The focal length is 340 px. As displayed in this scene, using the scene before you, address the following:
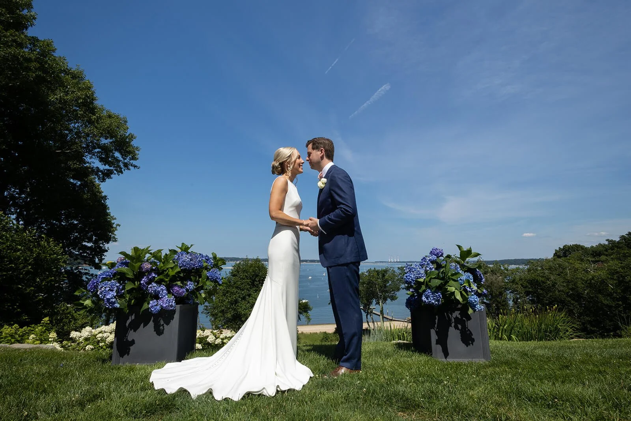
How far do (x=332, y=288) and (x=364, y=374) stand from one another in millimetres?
1030

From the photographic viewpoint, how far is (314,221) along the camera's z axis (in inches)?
175

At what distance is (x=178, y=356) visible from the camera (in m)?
4.82

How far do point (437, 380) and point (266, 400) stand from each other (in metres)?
1.78

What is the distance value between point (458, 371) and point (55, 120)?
19.1 meters

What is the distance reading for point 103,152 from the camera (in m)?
19.8

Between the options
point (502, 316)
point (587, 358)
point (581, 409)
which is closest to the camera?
point (581, 409)

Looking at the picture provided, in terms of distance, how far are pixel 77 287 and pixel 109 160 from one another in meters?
7.28

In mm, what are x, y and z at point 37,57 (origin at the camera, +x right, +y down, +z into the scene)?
(-11700, -6444, 14492)

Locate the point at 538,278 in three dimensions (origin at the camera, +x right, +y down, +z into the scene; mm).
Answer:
(12152, 3711, 18719)

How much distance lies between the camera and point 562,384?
134 inches

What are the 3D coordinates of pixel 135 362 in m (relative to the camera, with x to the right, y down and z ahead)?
(-2.49, 2.10, 4.76)

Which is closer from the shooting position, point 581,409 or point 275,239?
point 581,409

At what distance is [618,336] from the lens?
12766 millimetres

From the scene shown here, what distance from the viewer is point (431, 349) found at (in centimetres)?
504

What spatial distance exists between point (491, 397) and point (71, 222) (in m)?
23.0

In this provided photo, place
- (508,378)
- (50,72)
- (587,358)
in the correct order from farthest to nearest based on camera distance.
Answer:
(50,72) > (587,358) > (508,378)

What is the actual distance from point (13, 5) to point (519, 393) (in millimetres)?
21806

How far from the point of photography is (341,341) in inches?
179

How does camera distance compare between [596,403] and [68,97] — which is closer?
[596,403]

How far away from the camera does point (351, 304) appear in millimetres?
4184

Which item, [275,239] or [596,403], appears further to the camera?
[275,239]

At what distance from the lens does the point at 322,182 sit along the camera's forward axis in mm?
4461
